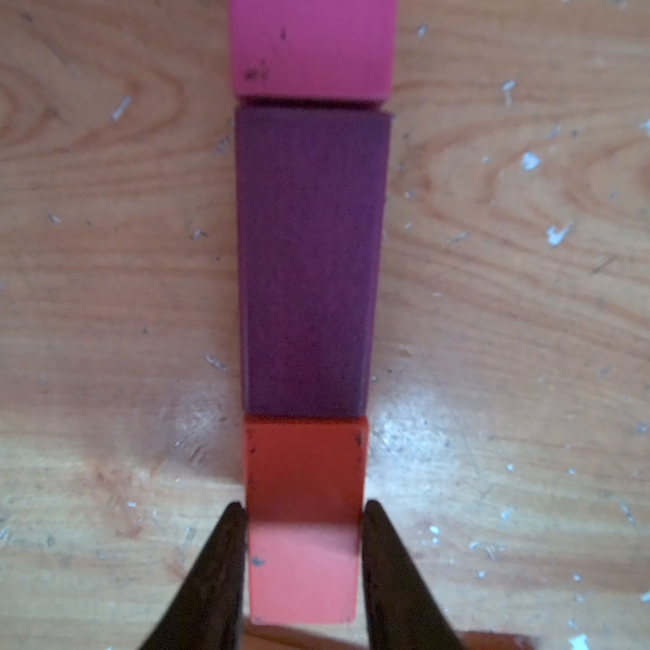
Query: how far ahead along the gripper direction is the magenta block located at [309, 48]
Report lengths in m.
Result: Approx. 0.015 m
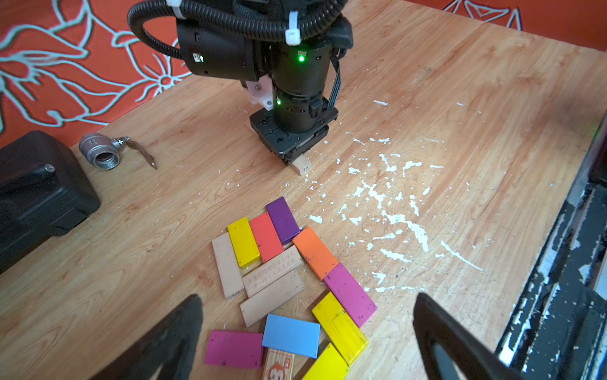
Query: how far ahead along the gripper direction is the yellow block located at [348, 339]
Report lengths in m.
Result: Approx. 0.067 m
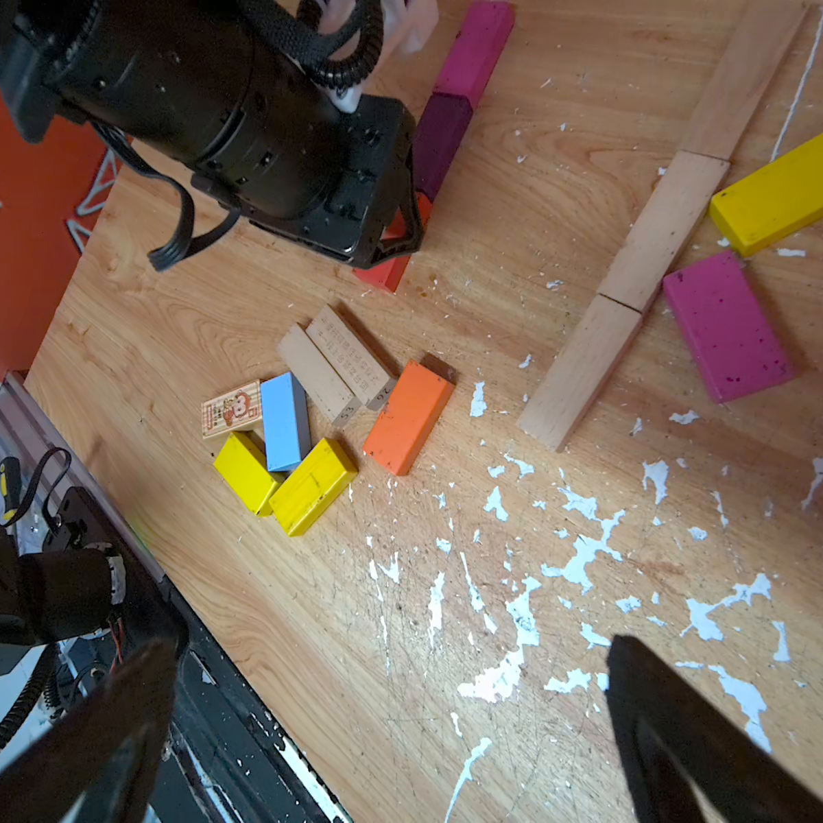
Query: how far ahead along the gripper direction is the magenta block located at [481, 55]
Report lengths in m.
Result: Approx. 0.295 m
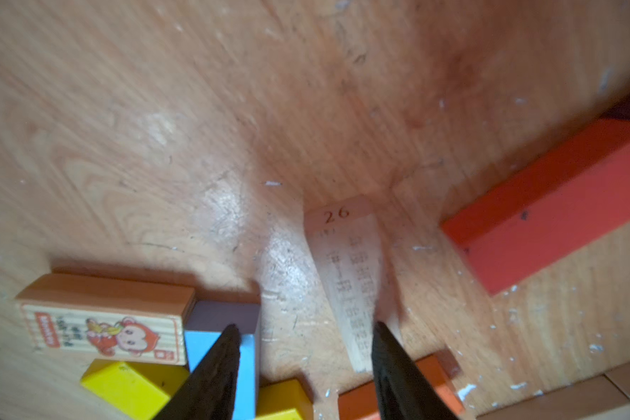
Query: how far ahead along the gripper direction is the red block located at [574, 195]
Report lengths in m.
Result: Approx. 0.007 m
